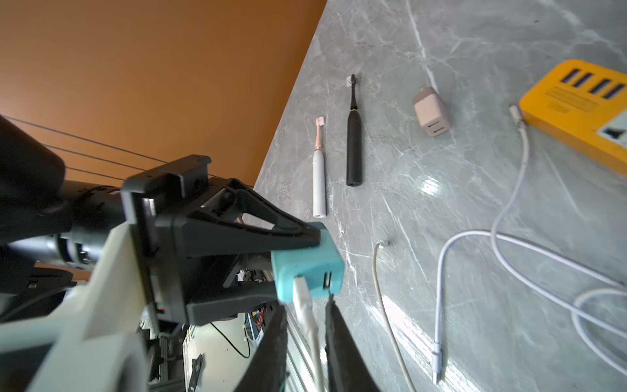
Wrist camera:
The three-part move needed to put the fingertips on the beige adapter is 15.2 cm right, 5.2 cm up and 22.8 cm forward.
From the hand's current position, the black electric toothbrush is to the right.
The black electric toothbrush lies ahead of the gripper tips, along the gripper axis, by 33.2 cm.
